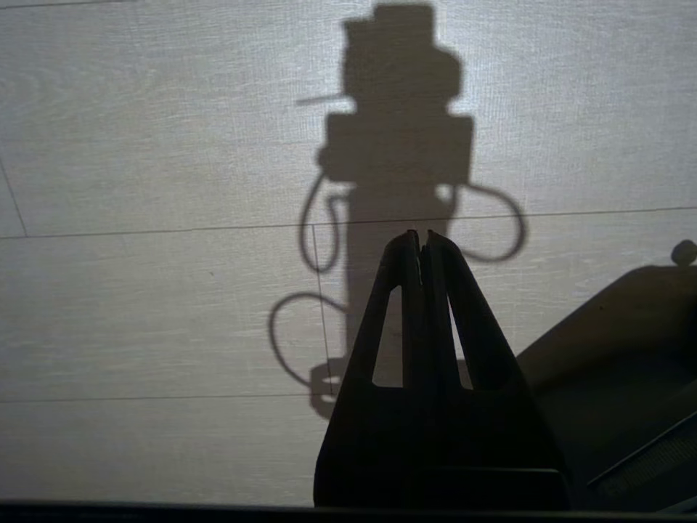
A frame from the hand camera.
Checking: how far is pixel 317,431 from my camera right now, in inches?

Roughly 21.6 in.

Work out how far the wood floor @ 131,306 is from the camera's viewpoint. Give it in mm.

It's roughly 505 mm from the lens.

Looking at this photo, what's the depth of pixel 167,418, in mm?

559 mm.

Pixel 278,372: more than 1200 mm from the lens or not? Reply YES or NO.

NO

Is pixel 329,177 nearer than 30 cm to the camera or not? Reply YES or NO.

NO

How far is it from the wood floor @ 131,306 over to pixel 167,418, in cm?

14.8 cm or so.

